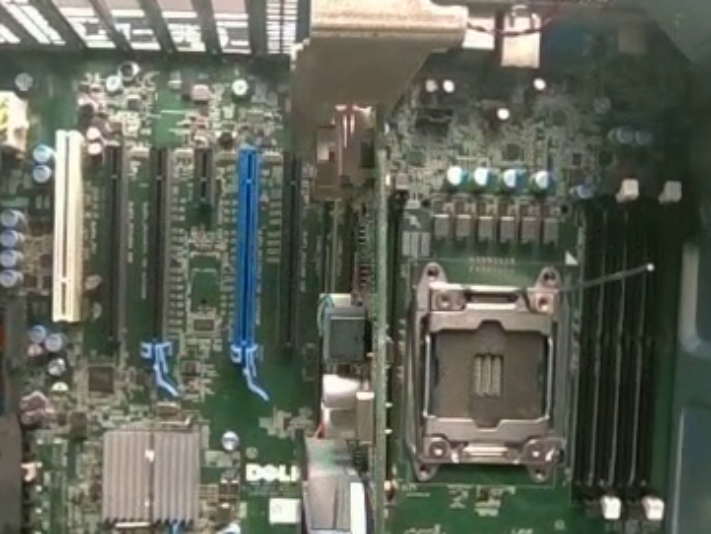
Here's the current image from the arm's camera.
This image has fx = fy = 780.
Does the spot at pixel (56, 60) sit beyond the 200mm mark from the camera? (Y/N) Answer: Y.
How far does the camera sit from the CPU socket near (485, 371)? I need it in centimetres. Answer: 37.0cm.
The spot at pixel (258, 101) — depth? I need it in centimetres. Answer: 36.6cm.
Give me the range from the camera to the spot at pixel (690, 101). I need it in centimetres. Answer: 38.1cm.
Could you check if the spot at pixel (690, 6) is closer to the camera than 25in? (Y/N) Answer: Y.
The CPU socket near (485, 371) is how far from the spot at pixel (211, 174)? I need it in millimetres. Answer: 158mm.
